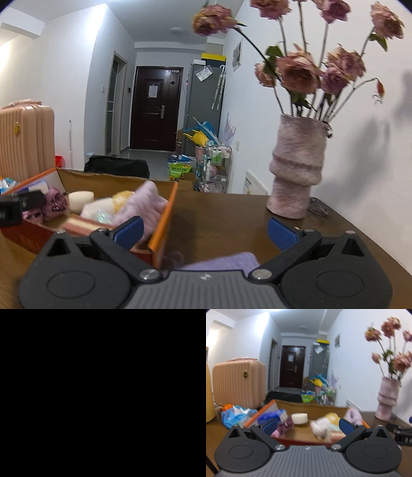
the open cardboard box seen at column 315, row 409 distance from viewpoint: 40 cm
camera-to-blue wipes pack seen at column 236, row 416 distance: 25 cm
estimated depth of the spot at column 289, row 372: 457 cm
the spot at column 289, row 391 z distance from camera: 437 cm
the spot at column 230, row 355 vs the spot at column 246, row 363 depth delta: 181 cm
